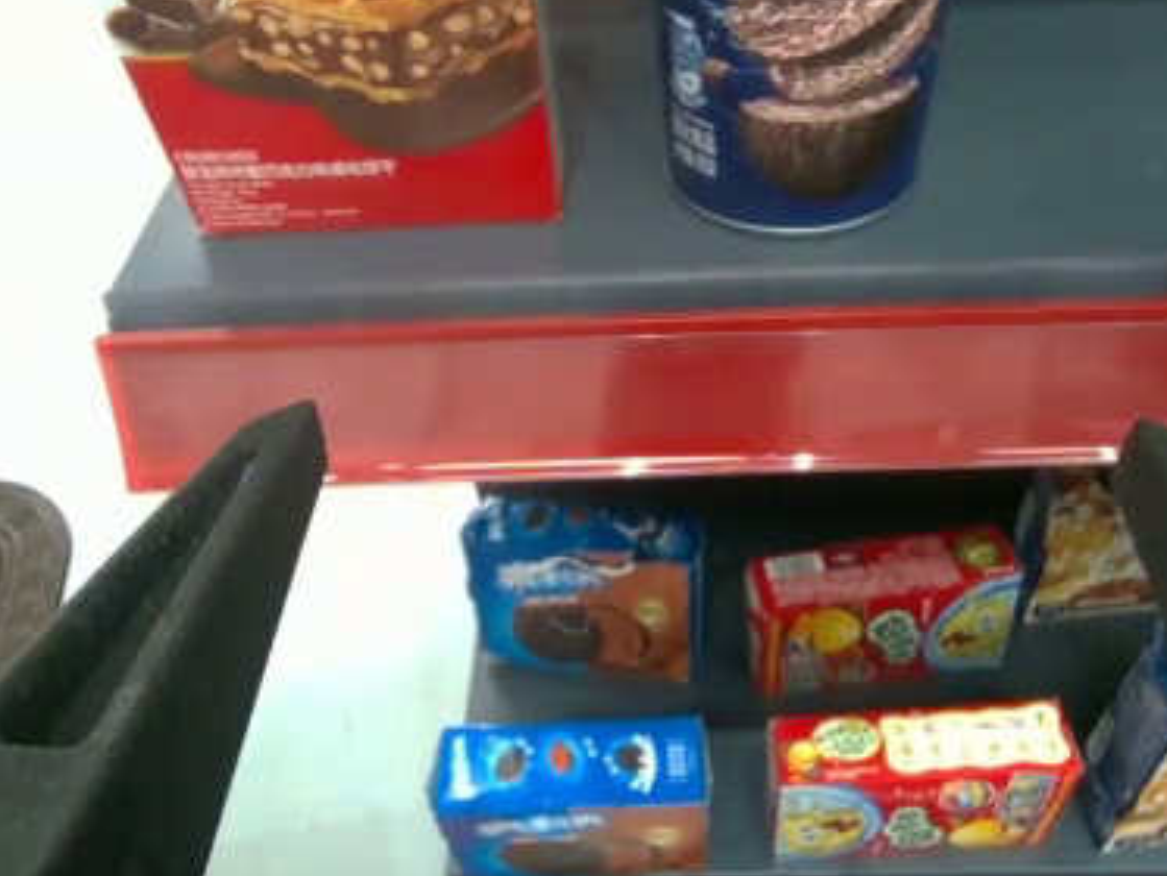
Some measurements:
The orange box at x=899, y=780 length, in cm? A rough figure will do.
14 cm.
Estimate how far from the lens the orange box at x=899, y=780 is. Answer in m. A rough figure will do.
0.46 m.
